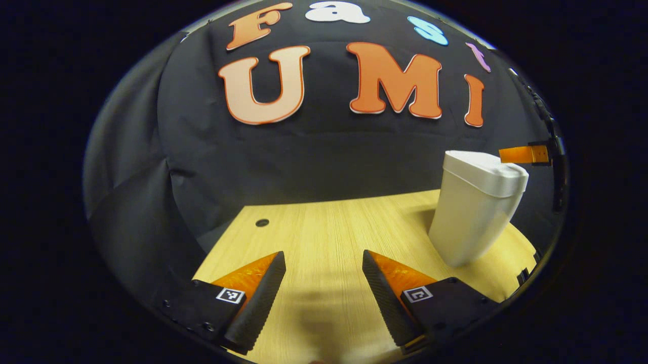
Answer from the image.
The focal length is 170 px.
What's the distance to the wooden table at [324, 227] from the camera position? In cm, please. It's roughly 50.5 centimeters from the lens.
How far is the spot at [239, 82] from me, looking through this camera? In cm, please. About 34.2 centimeters.
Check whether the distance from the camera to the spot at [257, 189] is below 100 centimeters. Yes.
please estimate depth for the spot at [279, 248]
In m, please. That's 0.428 meters.
